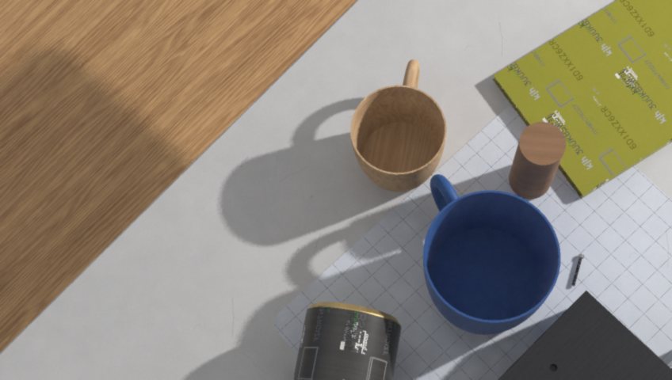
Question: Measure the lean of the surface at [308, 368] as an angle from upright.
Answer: 49 degrees

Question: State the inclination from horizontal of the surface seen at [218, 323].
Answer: 0 degrees

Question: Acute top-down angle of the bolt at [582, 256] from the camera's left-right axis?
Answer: 71 degrees

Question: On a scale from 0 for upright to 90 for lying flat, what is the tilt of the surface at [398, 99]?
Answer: 3 degrees

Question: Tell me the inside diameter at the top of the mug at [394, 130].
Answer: 0.073 meters

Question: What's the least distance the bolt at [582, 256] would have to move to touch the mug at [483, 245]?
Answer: 0.026 meters

